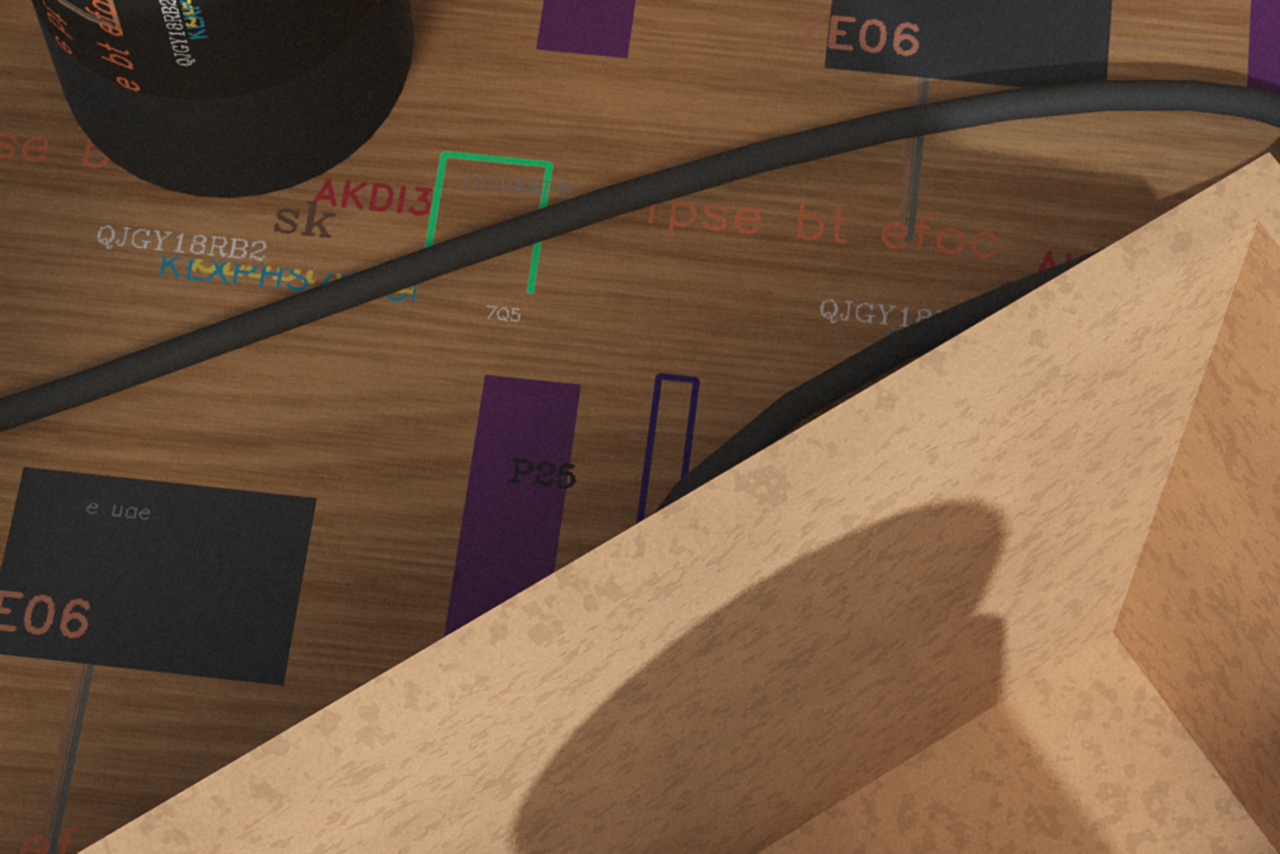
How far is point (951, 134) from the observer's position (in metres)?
0.653

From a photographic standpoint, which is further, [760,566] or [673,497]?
[673,497]

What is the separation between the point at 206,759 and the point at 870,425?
0.679ft

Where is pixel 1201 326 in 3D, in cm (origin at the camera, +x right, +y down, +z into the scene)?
(8.6, -1.5, 47.7)

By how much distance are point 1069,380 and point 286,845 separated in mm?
133

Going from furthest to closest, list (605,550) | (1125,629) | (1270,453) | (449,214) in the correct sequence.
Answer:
(449,214) > (1125,629) > (1270,453) > (605,550)

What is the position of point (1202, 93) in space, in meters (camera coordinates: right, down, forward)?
(0.117, -0.070, 0.650)

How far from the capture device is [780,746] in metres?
0.535

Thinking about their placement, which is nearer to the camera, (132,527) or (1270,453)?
(1270,453)

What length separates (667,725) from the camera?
0.488 meters

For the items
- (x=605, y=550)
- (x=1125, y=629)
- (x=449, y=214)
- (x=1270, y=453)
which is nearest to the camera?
(x=605, y=550)

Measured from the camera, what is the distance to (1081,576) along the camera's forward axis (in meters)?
0.556

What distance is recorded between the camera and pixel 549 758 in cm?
46.8

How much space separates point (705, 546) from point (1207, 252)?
8.6 centimetres

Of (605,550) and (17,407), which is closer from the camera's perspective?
(605,550)

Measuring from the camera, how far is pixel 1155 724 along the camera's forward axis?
0.595 metres

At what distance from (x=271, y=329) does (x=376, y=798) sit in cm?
20.9

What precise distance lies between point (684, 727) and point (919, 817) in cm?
10.8

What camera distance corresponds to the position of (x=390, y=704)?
0.422 meters

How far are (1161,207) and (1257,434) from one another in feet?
0.528

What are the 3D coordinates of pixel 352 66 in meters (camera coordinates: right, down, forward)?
(-0.058, -0.072, 0.627)

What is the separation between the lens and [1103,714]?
23.48 inches

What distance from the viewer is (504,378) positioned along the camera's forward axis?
0.631m
